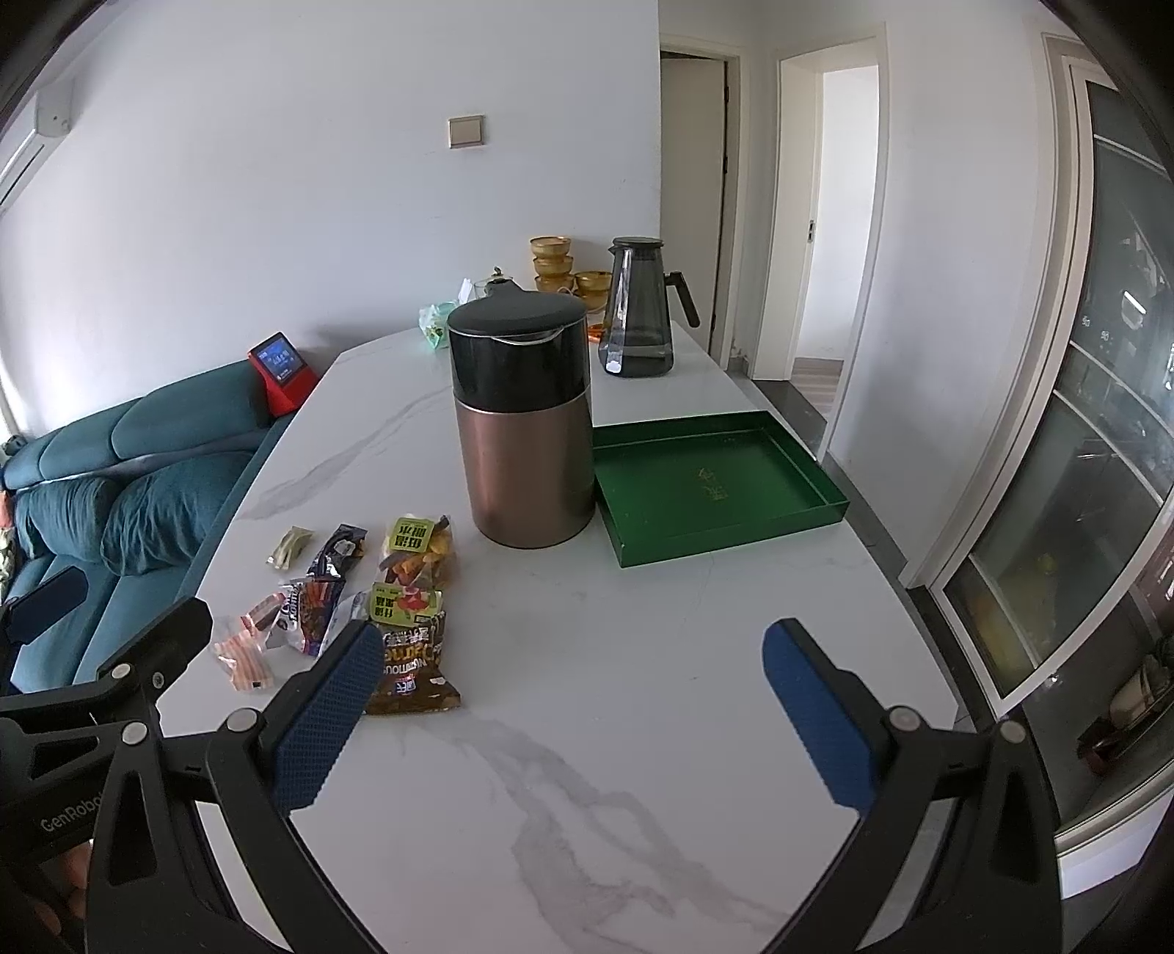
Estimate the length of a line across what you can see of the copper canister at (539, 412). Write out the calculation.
Physical size ≈ 12.6 cm
Endpoints: (457, 417), (589, 410)
Size in pixels = √((589 - 457)² + (417 - 410)²) = 132 px
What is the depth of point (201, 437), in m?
0.949
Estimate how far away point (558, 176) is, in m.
0.913
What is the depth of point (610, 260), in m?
1.062
